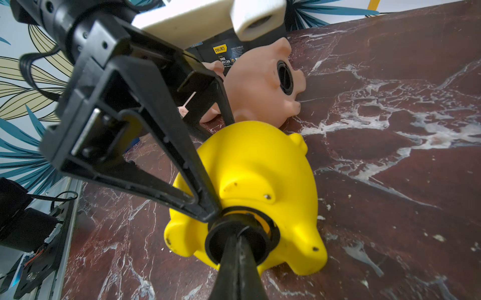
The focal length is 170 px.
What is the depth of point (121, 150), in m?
0.091
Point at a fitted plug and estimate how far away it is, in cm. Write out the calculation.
Location: (285, 77)
Edges: (282, 61), (288, 94)
Span in pixels = √((288 - 282)² + (94 - 61)²) = 34 px
Real span ≈ 4.2 cm
Depth = focal length × real span / span in pixels = 170 × 4.2 / 34 = 21.0 cm
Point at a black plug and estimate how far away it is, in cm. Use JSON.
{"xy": [218, 241], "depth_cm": 9.4}
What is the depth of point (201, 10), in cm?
9.6
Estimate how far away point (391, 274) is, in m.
0.119
